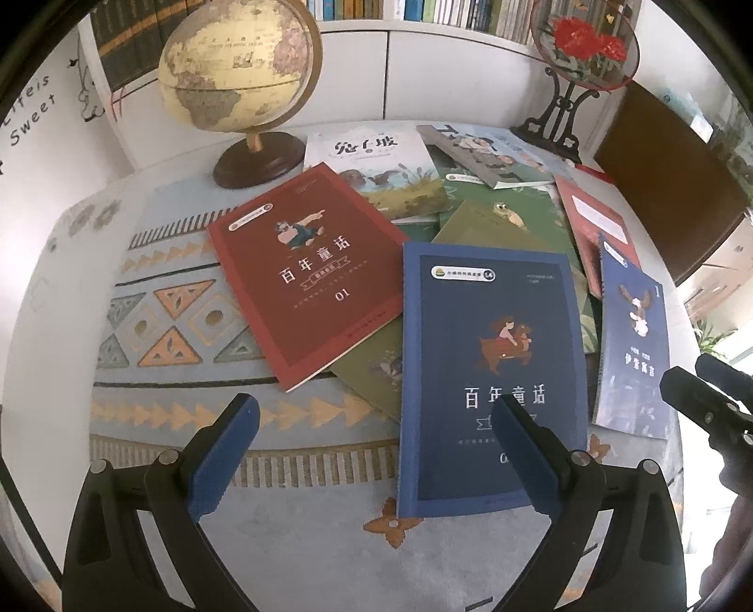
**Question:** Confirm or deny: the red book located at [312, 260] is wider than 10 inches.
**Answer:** no

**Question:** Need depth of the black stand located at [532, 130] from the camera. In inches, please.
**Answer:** Roughly 16.4 inches.

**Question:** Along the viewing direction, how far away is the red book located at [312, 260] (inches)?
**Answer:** The red book located at [312, 260] sits about 10.5 inches away.

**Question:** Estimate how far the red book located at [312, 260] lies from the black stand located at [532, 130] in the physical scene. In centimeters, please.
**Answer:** approx 49.7 centimeters

